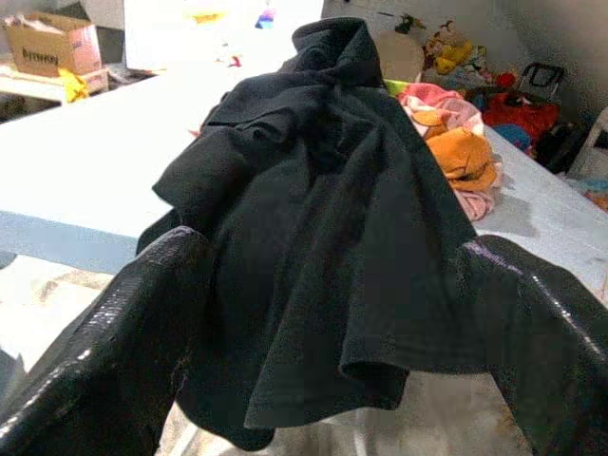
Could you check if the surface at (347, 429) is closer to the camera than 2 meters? Yes
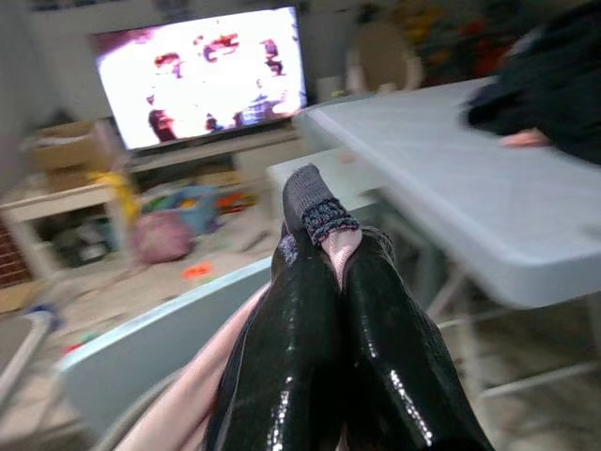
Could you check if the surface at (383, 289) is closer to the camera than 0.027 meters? No
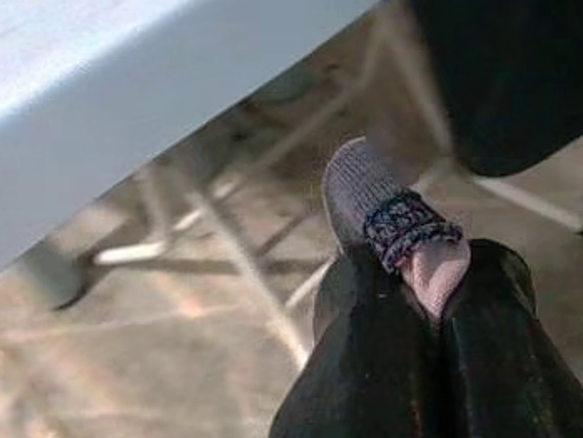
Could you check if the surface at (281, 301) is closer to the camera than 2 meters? Yes
